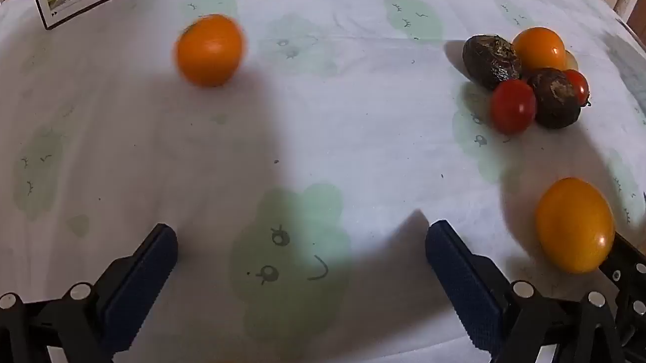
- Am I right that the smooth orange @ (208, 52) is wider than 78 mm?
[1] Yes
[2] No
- 2
